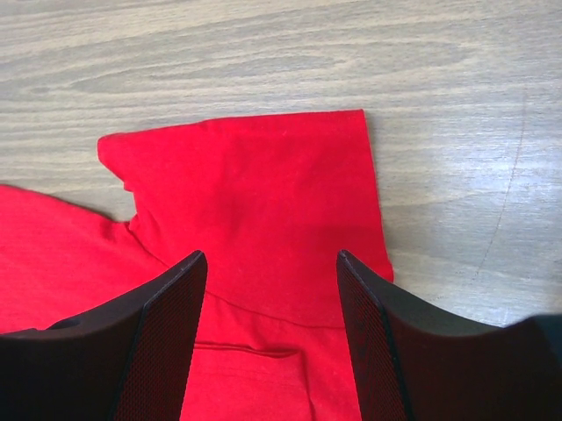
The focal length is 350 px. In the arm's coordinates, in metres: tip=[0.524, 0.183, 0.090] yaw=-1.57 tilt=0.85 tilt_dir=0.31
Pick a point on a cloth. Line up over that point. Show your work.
Cloth: pixel (270, 193)
Where the gripper would land: (310, 236)
Error right in the image ≈ -0.026 m
Error up in the image ≈ 0.027 m
Image right, in the arm's axes = (cos(yaw), sin(yaw)) = (cos(-1.57), sin(-1.57)) = (0.001, -1.000)
Image up, in the arm's axes = (-sin(yaw), cos(yaw)) = (1.000, 0.001)
Move = error right × image right + error up × image up = -0.026 × (0.001, -1.000) + 0.027 × (1.000, 0.001) = (0.027, 0.026) m
Goal = tip + move = (0.524, 0.183) + (0.027, 0.026) = (0.551, 0.209) m
Distance to move = √(0.027² + 0.026²) = 0.037 m
Lined up already (within 0.02 m)? 0.037 ≥ 0.02, so no
